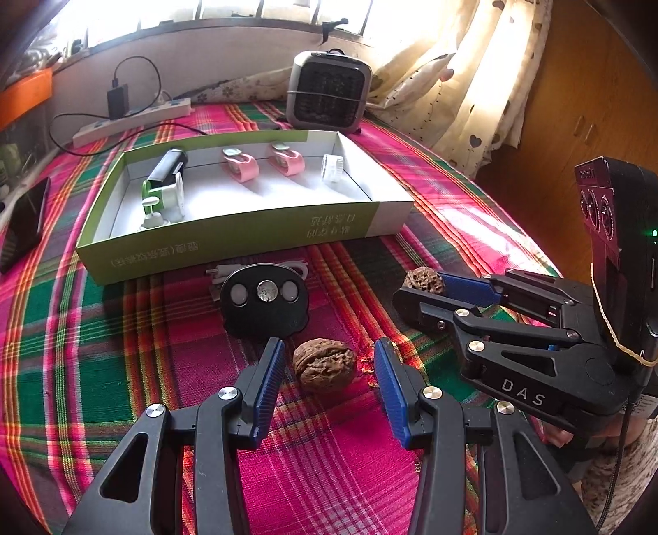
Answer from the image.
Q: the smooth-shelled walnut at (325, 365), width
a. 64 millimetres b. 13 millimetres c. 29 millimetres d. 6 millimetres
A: c. 29 millimetres
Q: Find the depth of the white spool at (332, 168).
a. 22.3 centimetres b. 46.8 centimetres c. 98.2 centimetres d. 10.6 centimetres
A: a. 22.3 centimetres
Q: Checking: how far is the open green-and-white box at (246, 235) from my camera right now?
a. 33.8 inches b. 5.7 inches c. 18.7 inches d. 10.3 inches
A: b. 5.7 inches
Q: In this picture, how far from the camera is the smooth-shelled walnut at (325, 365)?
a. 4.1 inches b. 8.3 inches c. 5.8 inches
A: a. 4.1 inches
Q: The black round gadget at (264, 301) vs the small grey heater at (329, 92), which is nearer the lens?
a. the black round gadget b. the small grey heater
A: a. the black round gadget
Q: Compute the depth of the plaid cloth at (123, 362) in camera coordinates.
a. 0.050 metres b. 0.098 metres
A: b. 0.098 metres
